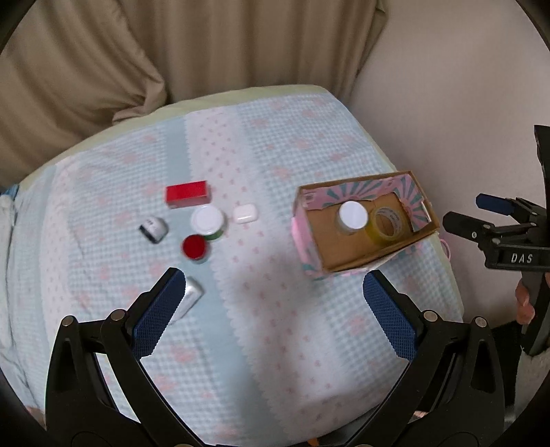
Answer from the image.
Want the red box @ column 186, row 194 closer to the image centre? Push it from which side, left or right?

left

If one were laid flat on top of the other, which could completely hide the other from above, the white-lidded green jar @ column 206, row 221 or the cardboard box @ column 347, row 266?

the cardboard box

